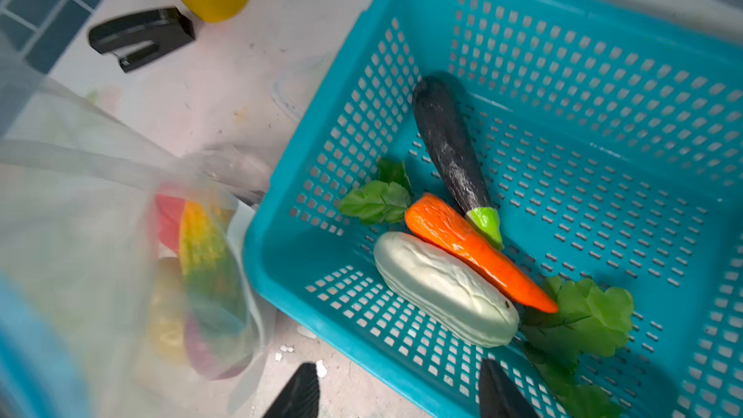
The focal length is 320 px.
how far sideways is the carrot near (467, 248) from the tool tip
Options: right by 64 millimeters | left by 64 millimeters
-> right by 64 millimeters
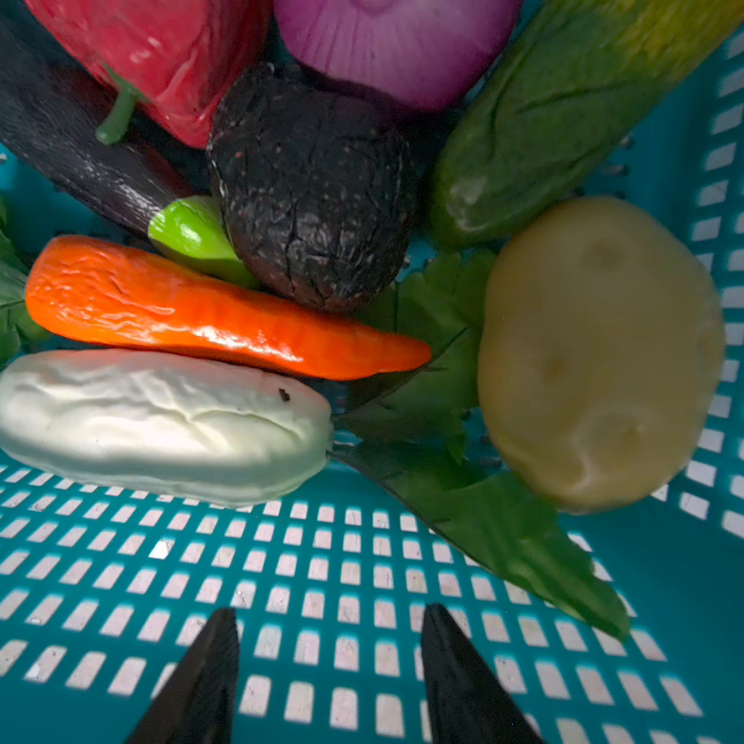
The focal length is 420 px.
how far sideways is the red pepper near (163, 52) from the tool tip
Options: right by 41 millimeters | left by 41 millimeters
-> left by 41 millimeters
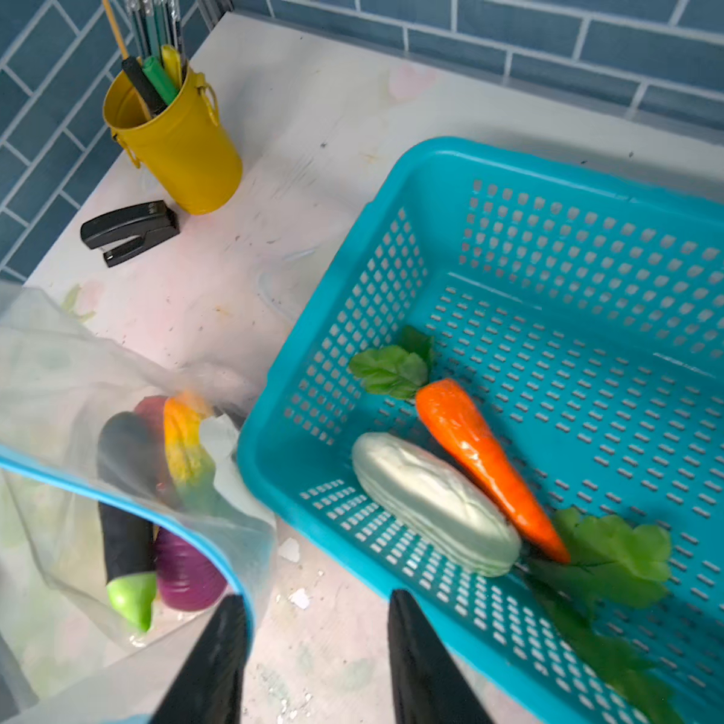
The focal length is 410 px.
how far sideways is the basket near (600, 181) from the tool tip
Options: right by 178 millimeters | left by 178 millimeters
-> right by 178 millimeters
